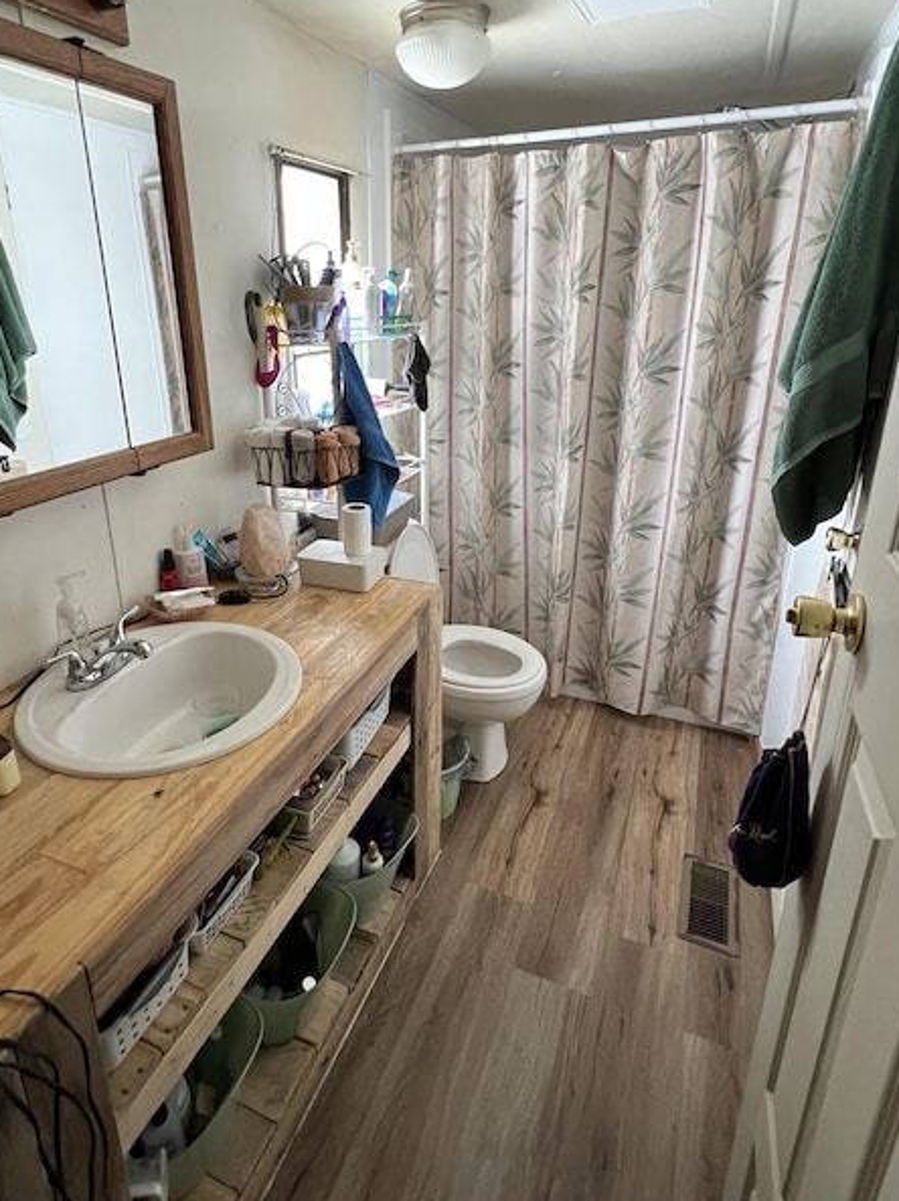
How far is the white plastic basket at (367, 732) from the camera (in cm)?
147.6
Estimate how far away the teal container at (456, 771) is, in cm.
205.5
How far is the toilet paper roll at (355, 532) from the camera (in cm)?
165.2
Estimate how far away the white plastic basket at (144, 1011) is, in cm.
92.7
